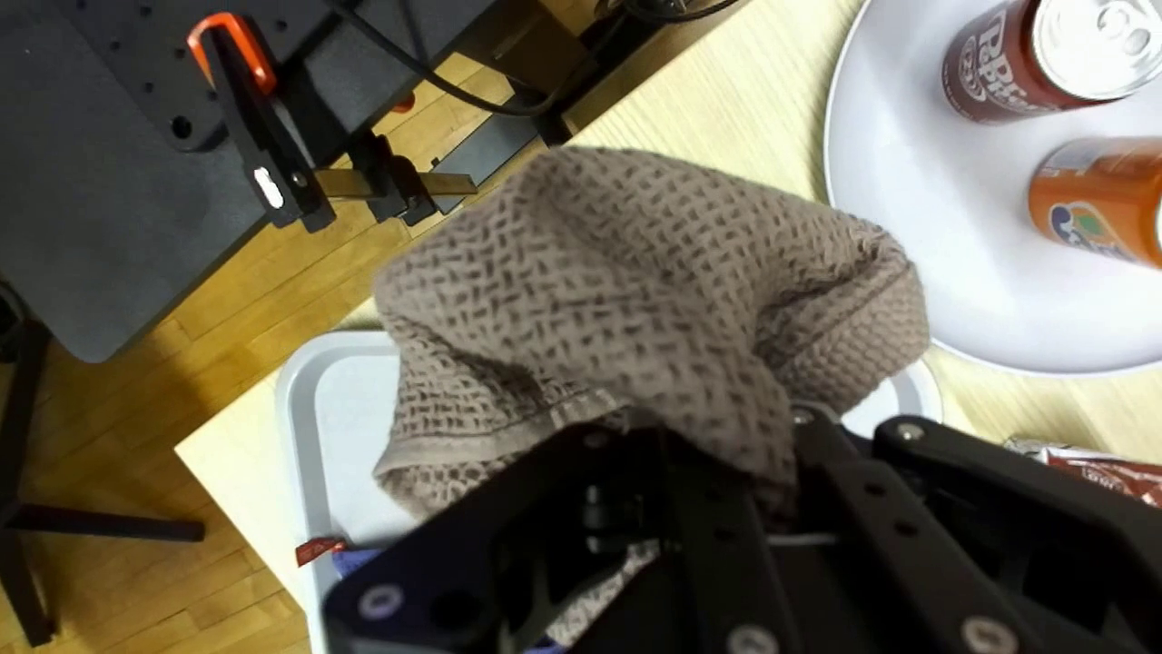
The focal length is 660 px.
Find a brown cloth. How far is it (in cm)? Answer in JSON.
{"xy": [647, 284], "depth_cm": 12.7}
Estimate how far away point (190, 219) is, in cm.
36.3
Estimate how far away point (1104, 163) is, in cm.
30.1
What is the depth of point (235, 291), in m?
1.266
